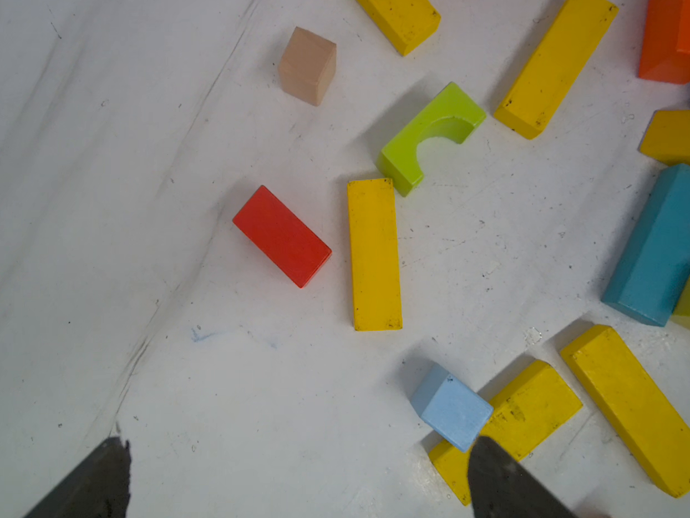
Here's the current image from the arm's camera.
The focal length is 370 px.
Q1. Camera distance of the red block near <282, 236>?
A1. 22.6 centimeters.

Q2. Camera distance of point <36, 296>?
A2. 23.9 centimeters.

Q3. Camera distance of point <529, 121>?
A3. 25.4 centimeters.

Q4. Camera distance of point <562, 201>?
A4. 26.8 centimeters.

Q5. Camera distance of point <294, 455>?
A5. 24.8 centimeters.

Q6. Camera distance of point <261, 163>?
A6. 25.5 centimeters.

